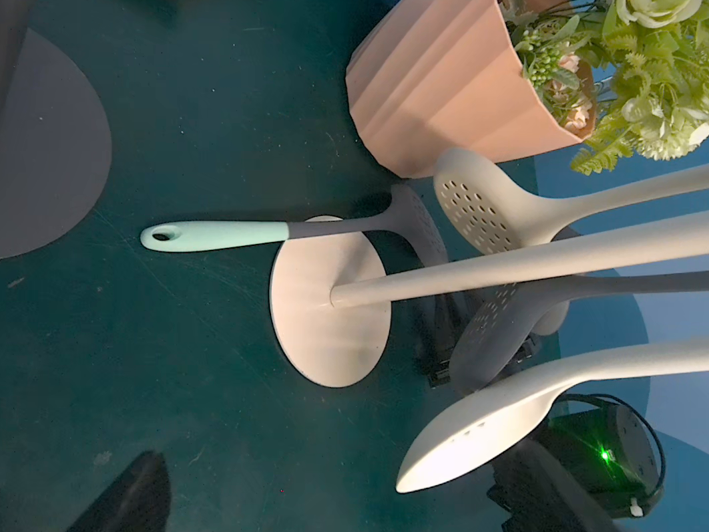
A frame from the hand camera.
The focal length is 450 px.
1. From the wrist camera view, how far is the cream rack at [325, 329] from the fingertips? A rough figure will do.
~0.29 m
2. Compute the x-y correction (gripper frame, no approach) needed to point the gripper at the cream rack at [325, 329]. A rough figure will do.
left 0.01 m, then down 0.17 m
